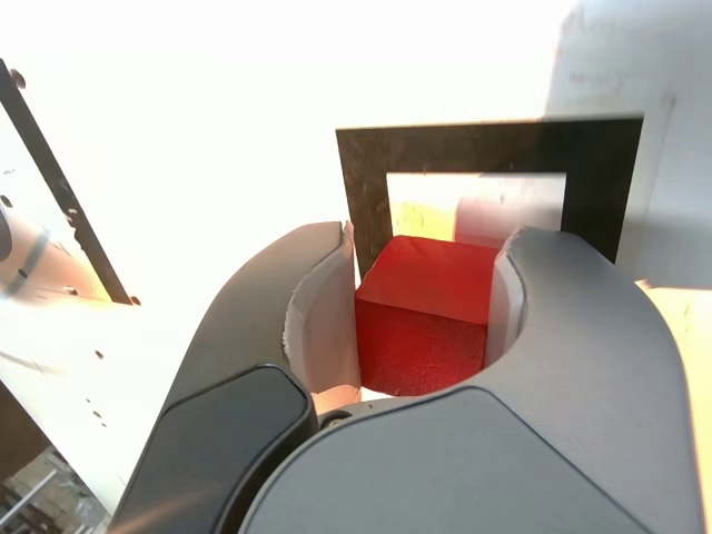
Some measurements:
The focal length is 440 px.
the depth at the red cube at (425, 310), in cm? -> 11.6 centimetres.
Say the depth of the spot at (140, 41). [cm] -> 17.3 centimetres.
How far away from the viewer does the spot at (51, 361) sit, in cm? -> 39.5 centimetres.
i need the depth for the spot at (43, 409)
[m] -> 0.487 metres.
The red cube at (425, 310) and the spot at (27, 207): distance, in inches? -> 11.0 inches.
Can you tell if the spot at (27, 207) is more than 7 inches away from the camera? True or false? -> True.
